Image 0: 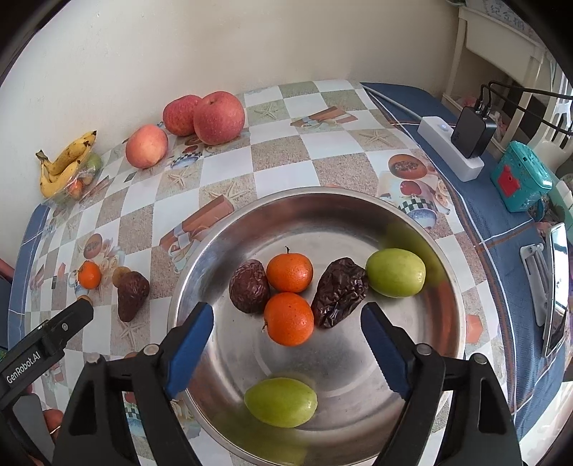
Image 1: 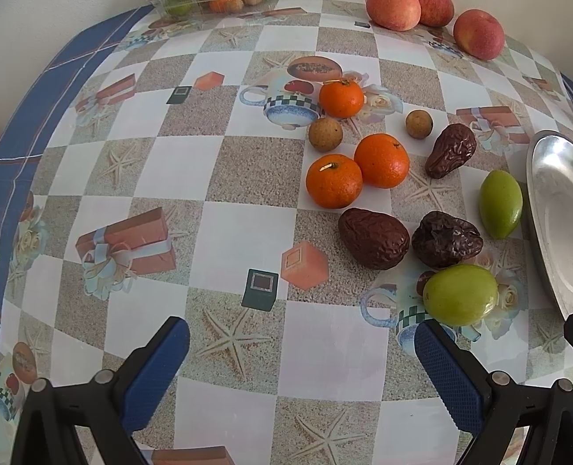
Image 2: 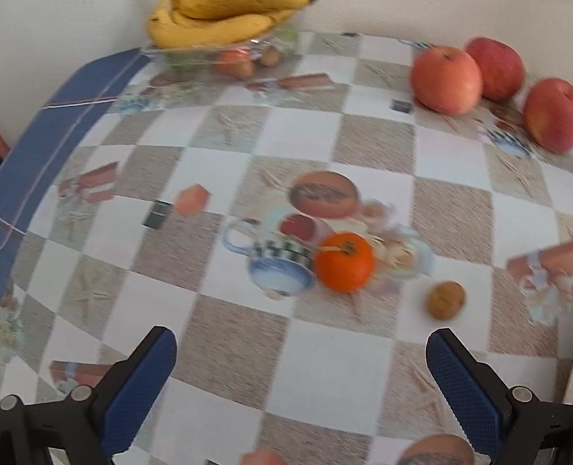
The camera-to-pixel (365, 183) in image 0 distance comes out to 217 mm.
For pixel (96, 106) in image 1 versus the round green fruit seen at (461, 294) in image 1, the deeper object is pixel (96, 106) in image 1.
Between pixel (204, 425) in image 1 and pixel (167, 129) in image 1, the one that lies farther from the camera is pixel (167, 129) in image 1.
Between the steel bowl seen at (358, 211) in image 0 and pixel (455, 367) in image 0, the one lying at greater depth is the steel bowl seen at (358, 211) in image 0.
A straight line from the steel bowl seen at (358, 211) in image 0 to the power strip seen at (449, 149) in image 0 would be 194 mm long.
